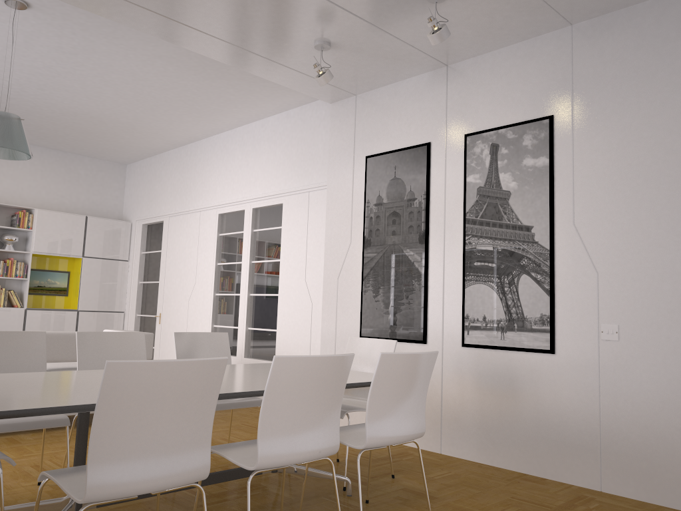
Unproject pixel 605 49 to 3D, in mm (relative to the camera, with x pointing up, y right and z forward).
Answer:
(1388, 1901, 4229)

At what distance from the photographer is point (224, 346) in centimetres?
460

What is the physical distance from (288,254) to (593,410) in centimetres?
374

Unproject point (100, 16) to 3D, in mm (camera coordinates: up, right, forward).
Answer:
(1896, -2017, 4946)

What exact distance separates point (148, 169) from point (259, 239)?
3.27 meters

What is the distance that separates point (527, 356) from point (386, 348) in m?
1.07

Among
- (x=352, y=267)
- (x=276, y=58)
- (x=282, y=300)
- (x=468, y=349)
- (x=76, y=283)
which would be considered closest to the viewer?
(x=468, y=349)

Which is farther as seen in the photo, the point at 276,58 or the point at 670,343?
the point at 276,58

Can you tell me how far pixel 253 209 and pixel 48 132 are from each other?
3.39m

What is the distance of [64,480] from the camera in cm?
213

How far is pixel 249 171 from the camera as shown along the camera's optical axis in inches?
295

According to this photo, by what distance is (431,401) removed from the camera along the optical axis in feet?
16.2

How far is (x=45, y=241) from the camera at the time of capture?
875 cm

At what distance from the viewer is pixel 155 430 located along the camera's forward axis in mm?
2086

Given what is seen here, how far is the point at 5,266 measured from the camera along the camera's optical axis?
8.39 meters

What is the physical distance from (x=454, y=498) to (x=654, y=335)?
5.42ft

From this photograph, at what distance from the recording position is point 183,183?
8650 mm

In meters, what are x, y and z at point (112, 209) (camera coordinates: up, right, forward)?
(0.56, -3.83, 9.89)

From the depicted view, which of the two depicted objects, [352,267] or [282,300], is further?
[282,300]

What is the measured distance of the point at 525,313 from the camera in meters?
4.42

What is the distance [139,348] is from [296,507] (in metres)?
1.57

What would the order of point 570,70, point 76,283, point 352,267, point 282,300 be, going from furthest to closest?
point 76,283, point 282,300, point 352,267, point 570,70
